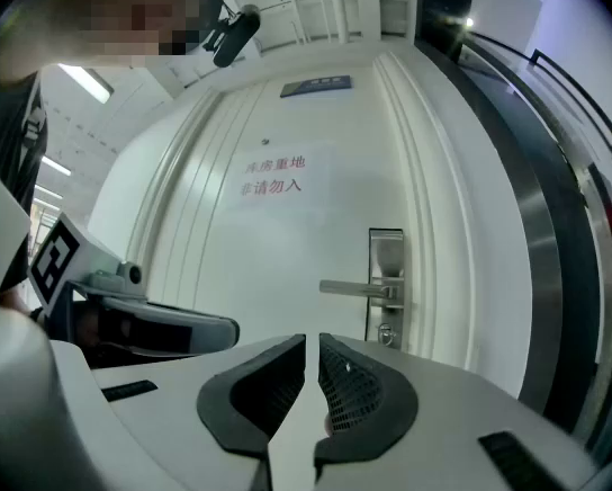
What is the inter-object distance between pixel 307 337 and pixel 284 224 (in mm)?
248

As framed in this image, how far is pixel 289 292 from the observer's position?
0.343 meters

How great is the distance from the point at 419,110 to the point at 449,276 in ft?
1.468

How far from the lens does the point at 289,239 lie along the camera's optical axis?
0.375 m

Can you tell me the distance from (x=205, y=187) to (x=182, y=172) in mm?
184

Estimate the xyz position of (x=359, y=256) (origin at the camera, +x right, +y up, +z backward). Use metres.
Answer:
(0.108, -0.021, -0.334)

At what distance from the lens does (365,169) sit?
1.268 ft

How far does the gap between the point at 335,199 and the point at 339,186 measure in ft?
0.123

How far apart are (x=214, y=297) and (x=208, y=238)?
0.162 meters

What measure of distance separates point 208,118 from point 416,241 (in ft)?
3.098

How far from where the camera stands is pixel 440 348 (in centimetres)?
21.9

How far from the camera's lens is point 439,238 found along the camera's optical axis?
0.270 m

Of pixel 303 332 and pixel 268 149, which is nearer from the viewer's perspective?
pixel 303 332

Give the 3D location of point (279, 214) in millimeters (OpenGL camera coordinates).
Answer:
(-63, 74, -398)

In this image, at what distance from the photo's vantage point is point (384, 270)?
0.309 meters

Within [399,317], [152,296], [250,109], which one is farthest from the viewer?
[250,109]

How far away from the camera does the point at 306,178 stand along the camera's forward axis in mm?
412

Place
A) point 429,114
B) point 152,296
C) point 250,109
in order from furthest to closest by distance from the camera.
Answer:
point 250,109
point 152,296
point 429,114

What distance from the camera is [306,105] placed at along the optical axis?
0.506 metres

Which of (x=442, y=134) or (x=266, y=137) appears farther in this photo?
(x=266, y=137)

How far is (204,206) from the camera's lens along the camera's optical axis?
18.13 inches

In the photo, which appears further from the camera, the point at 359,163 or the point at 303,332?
the point at 359,163

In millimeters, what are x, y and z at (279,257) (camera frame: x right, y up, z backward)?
(-58, -26, -368)
